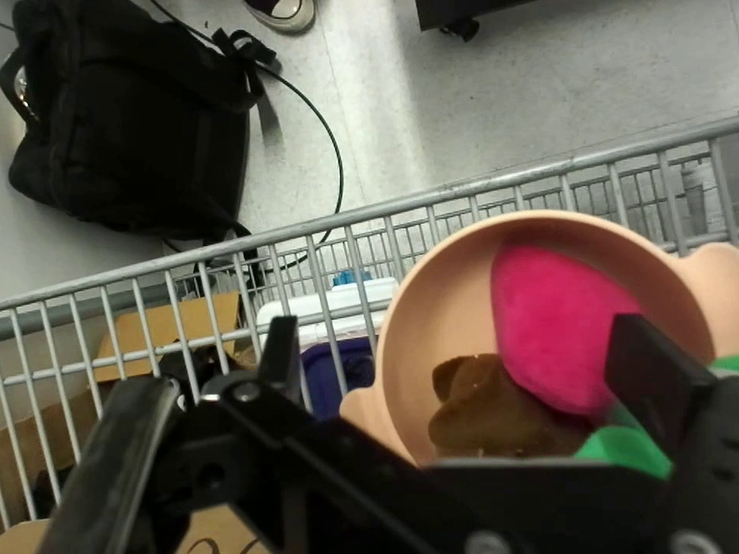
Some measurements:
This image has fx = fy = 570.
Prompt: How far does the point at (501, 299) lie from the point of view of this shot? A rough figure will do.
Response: 213 millimetres

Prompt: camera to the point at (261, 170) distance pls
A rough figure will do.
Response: 1019 millimetres

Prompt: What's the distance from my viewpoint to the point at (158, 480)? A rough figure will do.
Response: 98 millimetres

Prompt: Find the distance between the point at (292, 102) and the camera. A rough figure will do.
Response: 994 millimetres

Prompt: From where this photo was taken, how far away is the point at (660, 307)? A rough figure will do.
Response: 203 millimetres

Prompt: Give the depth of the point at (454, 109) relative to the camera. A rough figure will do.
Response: 935 millimetres

